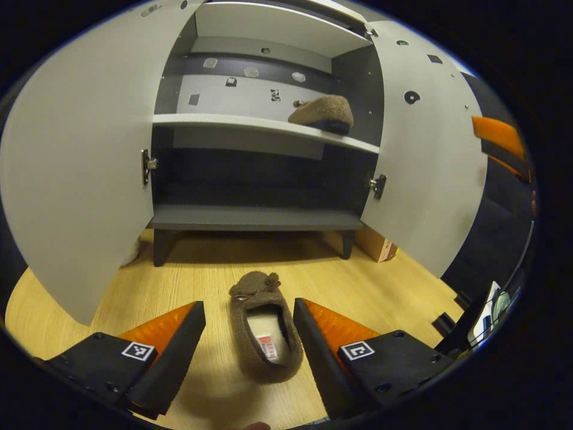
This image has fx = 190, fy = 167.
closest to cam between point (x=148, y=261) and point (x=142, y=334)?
point (x=142, y=334)

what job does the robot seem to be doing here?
putting slippers away in a cabinet

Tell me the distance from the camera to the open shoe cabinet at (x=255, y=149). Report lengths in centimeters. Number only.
61.4

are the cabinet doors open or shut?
both open

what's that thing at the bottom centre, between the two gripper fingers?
It's a brown fuzzy slipper with a bow on it.

